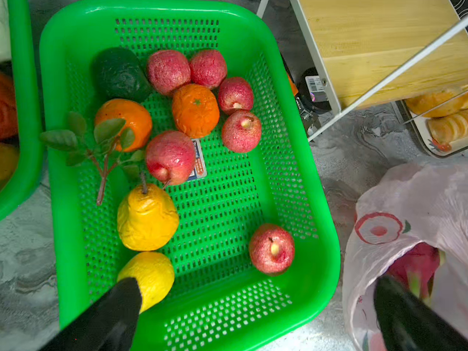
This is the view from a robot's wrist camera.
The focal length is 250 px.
(1) A hand reaching in from which edge of the photo is more likely to knock the yellow pear, left or right?
Solution: Left.
(2) In the camera view, is neither 'the gripper is left of the yellow pear' nor 'the yellow pear is right of the gripper' false?
Solution: No.
(3) Swiping the lemon toward the gripper: left or right, from the camera's view?
Solution: Right.
(4) After a top-bottom mirror of this image, would the part of the fruit basket at (324,212) sit in the right or left half?
Solution: Right.
(5) Trimming the image from the top edge downward, which of the yellow pear or the lemon stays visible longer?
Solution: The lemon.
(6) If a horizontal line swept down the image from its top edge, which would it touch first, the yellow pear or the lemon?
Solution: The yellow pear.
